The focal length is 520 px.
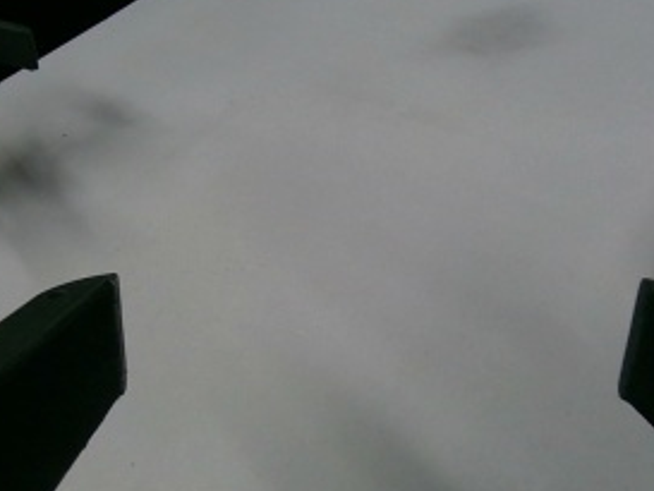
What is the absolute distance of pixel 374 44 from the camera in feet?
1.118

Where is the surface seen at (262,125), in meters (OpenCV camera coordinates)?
(-0.040, -0.073, 0.320)

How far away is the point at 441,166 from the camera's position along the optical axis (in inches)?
9.80

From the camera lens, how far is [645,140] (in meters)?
0.221

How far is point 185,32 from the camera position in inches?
17.87

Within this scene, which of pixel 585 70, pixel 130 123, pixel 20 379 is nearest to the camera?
pixel 20 379

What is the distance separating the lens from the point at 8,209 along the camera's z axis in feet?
1.144

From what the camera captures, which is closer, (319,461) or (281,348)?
(319,461)

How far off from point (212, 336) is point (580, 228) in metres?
0.157

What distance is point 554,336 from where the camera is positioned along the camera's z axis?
0.178m

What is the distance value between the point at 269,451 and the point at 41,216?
0.237 meters

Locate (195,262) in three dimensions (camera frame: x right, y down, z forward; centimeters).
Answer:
(-6.6, 0.8, 25.9)

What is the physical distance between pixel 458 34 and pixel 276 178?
146 millimetres

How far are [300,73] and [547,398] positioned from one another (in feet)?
0.848

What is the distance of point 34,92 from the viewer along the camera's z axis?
47.1cm

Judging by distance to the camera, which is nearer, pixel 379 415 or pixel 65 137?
pixel 379 415

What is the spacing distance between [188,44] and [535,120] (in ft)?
1.000

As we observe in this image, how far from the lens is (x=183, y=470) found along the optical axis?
188 mm

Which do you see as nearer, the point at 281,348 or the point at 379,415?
the point at 379,415

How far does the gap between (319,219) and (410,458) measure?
12.1 cm

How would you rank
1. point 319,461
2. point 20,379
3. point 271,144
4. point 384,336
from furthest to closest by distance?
point 271,144 > point 384,336 > point 319,461 > point 20,379

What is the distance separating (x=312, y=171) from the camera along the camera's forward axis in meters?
0.276

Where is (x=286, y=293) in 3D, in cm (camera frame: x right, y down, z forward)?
(-1.8, 2.1, 22.8)
